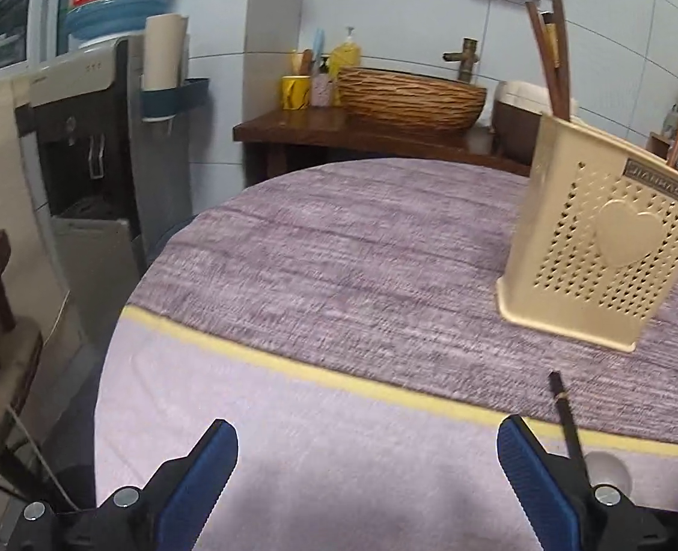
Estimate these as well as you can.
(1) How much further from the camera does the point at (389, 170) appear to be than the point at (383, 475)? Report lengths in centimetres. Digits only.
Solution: 36.7
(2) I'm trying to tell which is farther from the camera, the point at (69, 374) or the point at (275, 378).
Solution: point at (69, 374)
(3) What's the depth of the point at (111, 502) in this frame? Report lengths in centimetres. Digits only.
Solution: 6.0
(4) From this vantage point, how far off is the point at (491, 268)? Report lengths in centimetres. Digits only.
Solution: 31.7
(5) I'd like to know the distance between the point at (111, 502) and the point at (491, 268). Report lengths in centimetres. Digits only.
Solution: 32.6
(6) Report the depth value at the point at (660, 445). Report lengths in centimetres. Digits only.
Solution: 15.6
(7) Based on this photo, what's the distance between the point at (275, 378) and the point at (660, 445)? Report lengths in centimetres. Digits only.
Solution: 26.0
